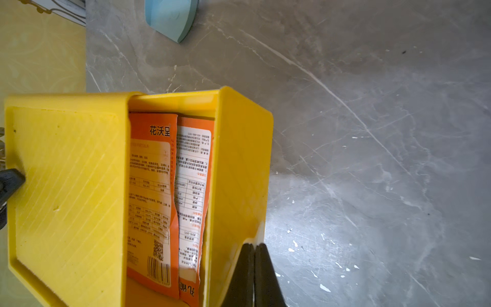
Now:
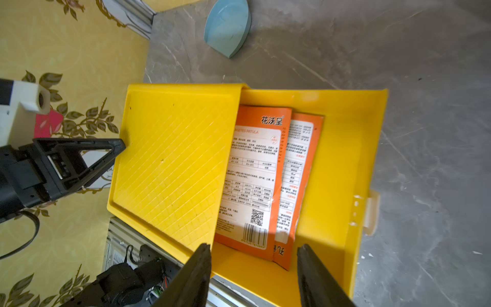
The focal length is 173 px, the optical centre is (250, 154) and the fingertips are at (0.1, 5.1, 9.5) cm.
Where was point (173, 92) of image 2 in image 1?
[55, 108]
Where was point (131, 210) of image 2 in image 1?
[36, 272]
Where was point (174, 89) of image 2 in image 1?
[57, 103]
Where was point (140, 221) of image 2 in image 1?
[44, 288]
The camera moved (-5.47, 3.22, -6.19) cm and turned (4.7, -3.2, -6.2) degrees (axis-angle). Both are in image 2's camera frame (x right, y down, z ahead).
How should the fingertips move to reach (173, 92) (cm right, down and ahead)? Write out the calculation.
Same point in image 1: (55, 108)
Lens distortion: small
With the camera's turn undone = (55, 108) rotated by (-4.7, 3.2, 6.2) degrees = (84, 106)
Disparity in x = 84 − 173 = -89 px
Pixels from centre = 84 − 250 = -166 px
Depth = (focal length × move right − pixels from centre × move ahead) ÷ disparity = (173 × (-5.47) − (-166) × (-6.19)) ÷ (-89) = (-946.31 − 1027.54) ÷ (-89) = -1973.85 ÷ (-89) = 22.2 cm
Right of the camera ≈ -9.9 cm
Down from the camera ≈ -7.4 cm
From the fingertips = (right, down, depth) − fingertips = (-9.9, -7.4, 22.2) − (0.1, 5.1, 9.5) = (-10.0, -12.5, 12.7) cm
Is that point where the fingertips would close? no
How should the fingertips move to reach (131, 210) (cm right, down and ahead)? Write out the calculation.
Same point in image 1: (36, 272)
Lens distortion: small
With the camera's turn undone = (36, 272) rotated by (-4.7, 3.2, 6.2) degrees = (37, 261)
Disparity in x = 37 − 131 = -94 px
Pixels from centre = 37 − 250 = -213 px
Depth = (focal length × move right − pixels from centre × move ahead) ÷ disparity = (173 × (-5.47) − (-213) × (-6.19)) ÷ (-94) = (-946.31 − 1318.47) ÷ (-94) = -2264.78 ÷ (-94) = 24.1 cm
Right of the camera ≈ -16.7 cm
Down from the camera ≈ 7.3 cm
From the fingertips = (right, down, depth) − fingertips = (-16.7, 7.3, 24.1) − (0.1, 5.1, 9.5) = (-16.8, 2.2, 14.6) cm
Is that point where the fingertips would close? no
